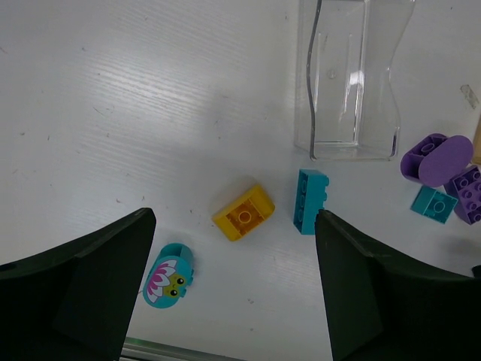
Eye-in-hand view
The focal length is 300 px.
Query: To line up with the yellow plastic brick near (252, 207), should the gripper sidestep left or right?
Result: right
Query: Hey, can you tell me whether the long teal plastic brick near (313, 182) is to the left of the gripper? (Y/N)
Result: N.
